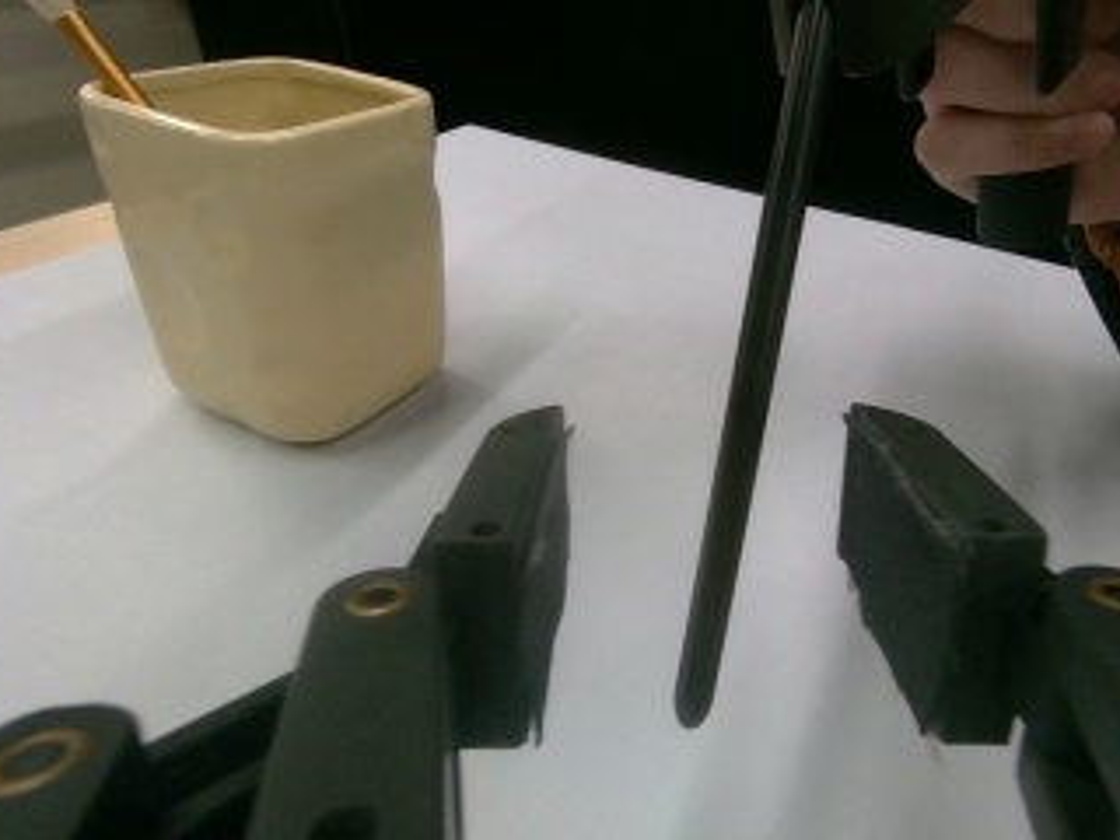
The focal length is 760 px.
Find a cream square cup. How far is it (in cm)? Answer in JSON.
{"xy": [271, 183], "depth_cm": 21.0}
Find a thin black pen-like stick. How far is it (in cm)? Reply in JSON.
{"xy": [810, 68], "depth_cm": 10.7}
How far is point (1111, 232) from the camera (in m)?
0.25
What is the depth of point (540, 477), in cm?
8.7
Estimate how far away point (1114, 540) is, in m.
0.27
